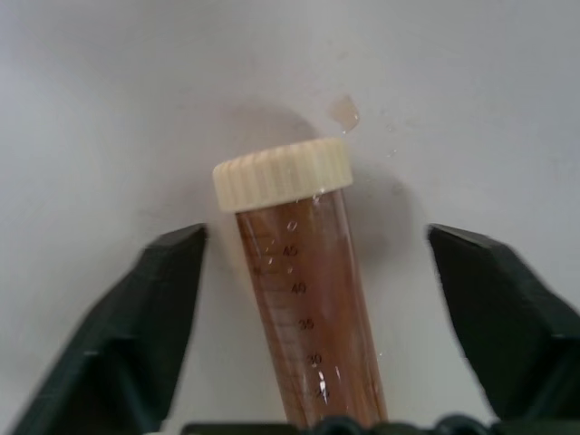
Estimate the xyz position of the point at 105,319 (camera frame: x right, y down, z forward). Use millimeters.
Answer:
(-33, 18, 64)

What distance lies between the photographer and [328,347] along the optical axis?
0.317 feet

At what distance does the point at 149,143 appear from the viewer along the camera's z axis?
0.345 feet

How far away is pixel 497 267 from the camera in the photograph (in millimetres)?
73

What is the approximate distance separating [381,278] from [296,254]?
0.119 feet

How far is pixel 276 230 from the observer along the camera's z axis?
0.091 meters

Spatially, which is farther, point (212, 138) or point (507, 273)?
point (212, 138)

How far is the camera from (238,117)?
10.8cm

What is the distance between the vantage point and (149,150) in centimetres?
10.5

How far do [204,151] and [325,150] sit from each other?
0.039 meters

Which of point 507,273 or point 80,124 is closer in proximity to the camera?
point 507,273

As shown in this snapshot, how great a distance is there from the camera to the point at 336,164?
0.302ft

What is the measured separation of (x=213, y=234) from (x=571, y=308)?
0.286 ft

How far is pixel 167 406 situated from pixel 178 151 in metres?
0.068

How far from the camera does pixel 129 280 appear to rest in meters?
0.069

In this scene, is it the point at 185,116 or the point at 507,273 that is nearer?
the point at 507,273

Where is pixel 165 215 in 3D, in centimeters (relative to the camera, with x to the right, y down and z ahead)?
(-3.7, -0.1, 10.6)

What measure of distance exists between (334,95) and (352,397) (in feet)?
0.295

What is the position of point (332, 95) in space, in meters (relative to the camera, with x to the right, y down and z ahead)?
(0.013, -0.039, 0.112)

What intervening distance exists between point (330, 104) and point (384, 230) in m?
0.043

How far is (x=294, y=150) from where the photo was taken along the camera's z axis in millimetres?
87
